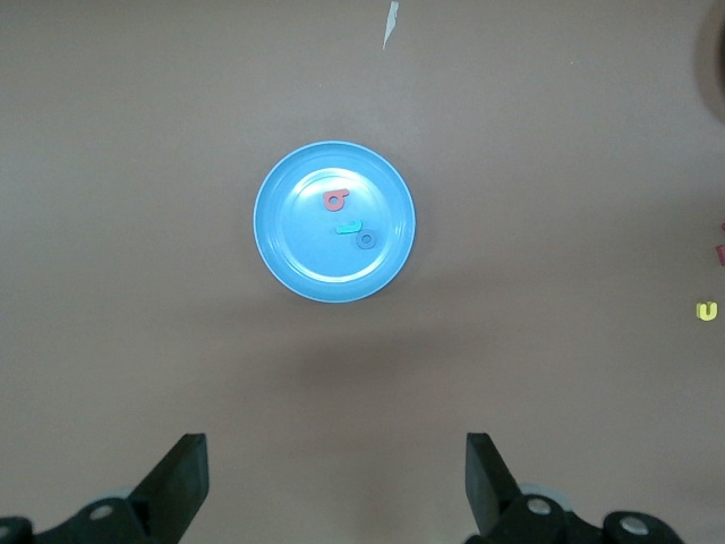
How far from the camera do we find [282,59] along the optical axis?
52.4 cm

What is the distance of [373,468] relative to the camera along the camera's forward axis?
0.62 meters

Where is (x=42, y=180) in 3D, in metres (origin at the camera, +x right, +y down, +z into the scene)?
(-0.401, -0.119, 0.539)

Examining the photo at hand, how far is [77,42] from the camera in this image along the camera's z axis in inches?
20.21

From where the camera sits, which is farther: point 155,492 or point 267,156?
point 267,156

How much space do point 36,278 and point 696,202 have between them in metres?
0.86

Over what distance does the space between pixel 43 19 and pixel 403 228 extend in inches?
19.15

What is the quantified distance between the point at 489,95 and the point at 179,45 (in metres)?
0.38

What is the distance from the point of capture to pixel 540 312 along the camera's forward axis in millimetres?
589

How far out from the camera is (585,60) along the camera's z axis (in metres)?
0.54

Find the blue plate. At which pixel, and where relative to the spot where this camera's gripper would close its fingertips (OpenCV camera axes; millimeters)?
[297, 256], offset (-77, -88, 394)

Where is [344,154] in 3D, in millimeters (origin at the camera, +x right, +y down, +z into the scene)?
(-26, -149, 534)

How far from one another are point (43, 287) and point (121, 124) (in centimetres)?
23.4

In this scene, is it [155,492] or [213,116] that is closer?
[155,492]

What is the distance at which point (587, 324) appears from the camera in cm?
59.4

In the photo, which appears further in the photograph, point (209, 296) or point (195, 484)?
point (209, 296)

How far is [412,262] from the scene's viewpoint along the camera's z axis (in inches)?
22.52

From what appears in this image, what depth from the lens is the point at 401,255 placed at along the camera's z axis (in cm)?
55.0
